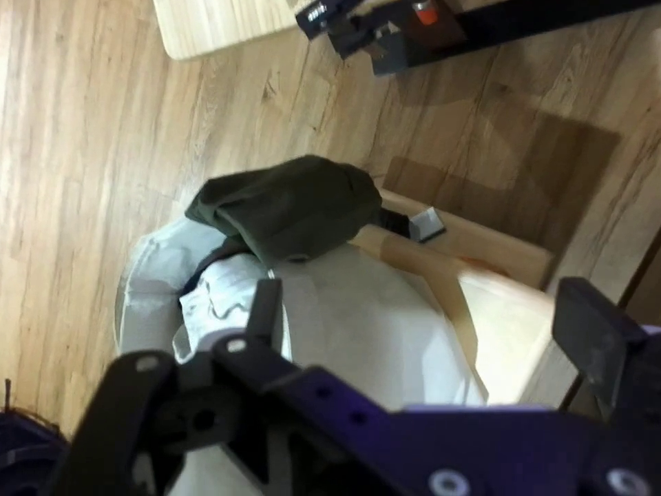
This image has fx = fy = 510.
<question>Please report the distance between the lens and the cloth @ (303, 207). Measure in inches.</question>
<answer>~22.4 inches.</answer>
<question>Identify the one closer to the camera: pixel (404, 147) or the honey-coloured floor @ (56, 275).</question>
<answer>Pixel (404, 147).</answer>
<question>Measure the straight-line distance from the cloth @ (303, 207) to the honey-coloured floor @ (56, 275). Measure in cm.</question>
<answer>~145.7 centimetres.</answer>
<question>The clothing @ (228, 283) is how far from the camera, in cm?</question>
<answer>~55.6 centimetres.</answer>
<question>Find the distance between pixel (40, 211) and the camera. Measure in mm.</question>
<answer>~1668 millimetres.</answer>
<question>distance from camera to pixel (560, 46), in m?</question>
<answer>~1.069 metres.</answer>
